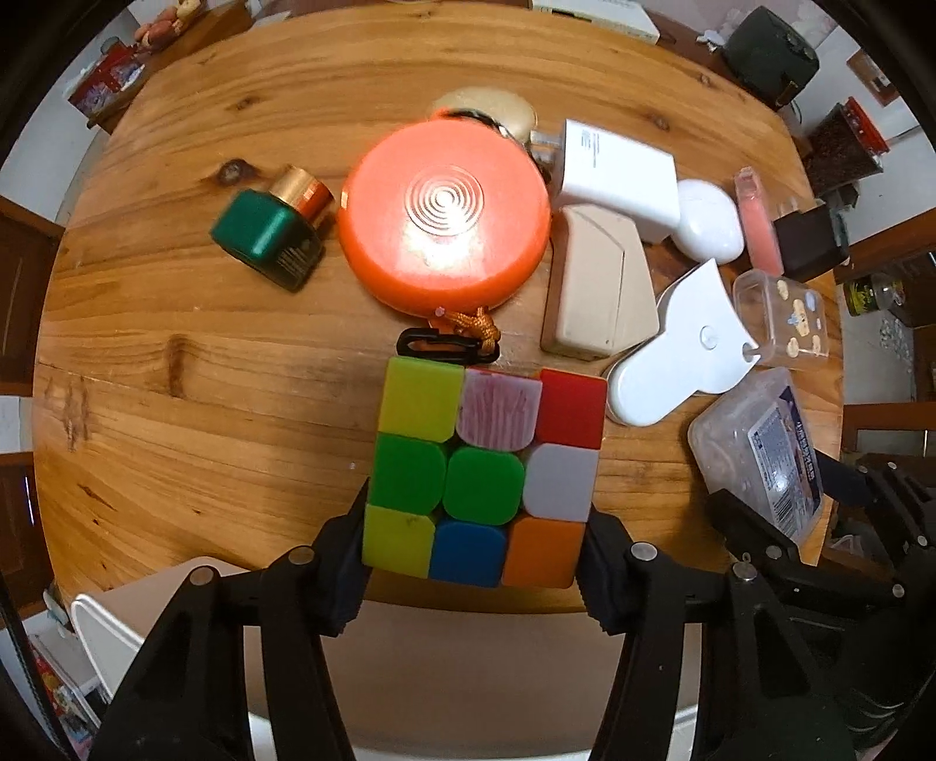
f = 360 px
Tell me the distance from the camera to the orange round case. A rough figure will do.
10 cm
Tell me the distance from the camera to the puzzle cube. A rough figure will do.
8 cm
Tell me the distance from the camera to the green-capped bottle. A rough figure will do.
10 cm
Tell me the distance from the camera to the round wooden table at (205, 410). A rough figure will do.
14 cm
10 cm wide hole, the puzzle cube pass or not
yes
